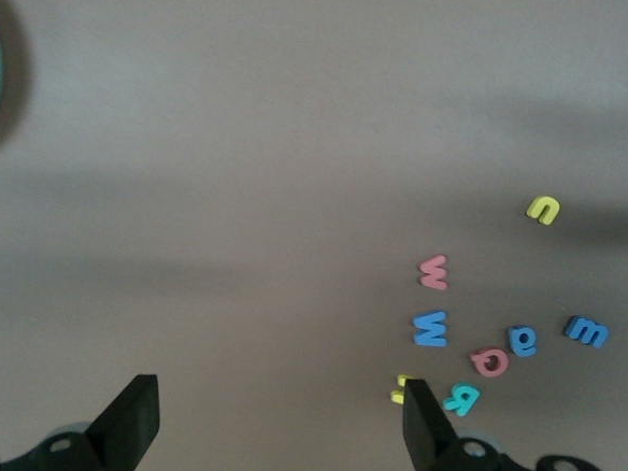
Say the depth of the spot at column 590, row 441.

46 cm

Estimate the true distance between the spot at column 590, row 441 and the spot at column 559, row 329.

14 cm

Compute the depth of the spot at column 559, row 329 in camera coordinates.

43 cm

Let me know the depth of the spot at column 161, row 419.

45 cm

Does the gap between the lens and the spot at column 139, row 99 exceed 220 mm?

Yes

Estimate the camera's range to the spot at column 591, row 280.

42 cm

